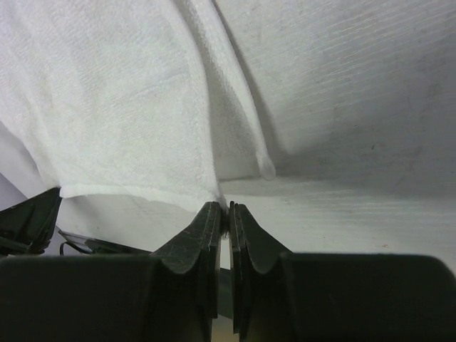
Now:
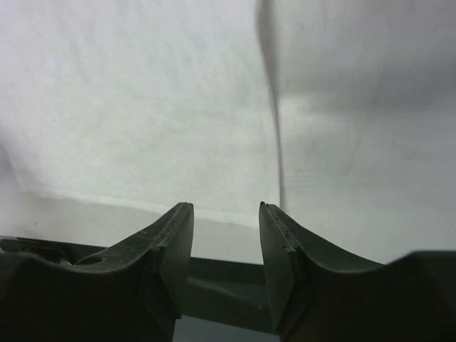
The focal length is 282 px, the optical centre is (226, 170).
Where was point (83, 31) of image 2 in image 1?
[14, 15]
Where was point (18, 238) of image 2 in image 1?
[94, 239]
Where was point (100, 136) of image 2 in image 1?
[90, 139]
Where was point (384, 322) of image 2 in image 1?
on the gripper
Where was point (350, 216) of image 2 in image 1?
[436, 229]
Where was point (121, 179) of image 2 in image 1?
[127, 184]
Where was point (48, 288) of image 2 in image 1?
on the gripper
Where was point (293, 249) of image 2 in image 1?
on the gripper
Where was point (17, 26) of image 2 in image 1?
out of view
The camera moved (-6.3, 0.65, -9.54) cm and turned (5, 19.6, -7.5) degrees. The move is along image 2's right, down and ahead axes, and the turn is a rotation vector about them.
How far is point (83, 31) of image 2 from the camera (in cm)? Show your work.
Same point in image 1: (14, 15)
Lens distortion: small
Without the rotation = (14, 15) rotated by (-5, -19.6, 7.5) degrees = (-142, -51)
Disparity in x = -142 − 83 = -225 px
Pixels from centre = -142 − 226 = -368 px
Depth = (focal length × move right − pixels from centre × move ahead) ÷ disparity = (282 × (-6.3) − (-368) × (-9.54)) ÷ (-225) = (-1776.6 − 3510.72) ÷ (-225) = -5287.32 ÷ (-225) = 23.5 cm
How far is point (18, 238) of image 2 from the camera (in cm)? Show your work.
Same point in image 1: (94, 239)
Lens distortion: small
Without the rotation = (94, 239) rotated by (-5, -19.6, 7.5) degrees = (-73, 259)
Disparity in x = -73 − 18 = -91 px
Pixels from centre = -73 − 226 = -299 px
Depth = (focal length × move right − pixels from centre × move ahead) ÷ disparity = (282 × (-6.3) − (-299) × (-9.54)) ÷ (-91) = (-1776.6 − 2852.46) ÷ (-91) = -4629.06 ÷ (-91) = 50.9 cm
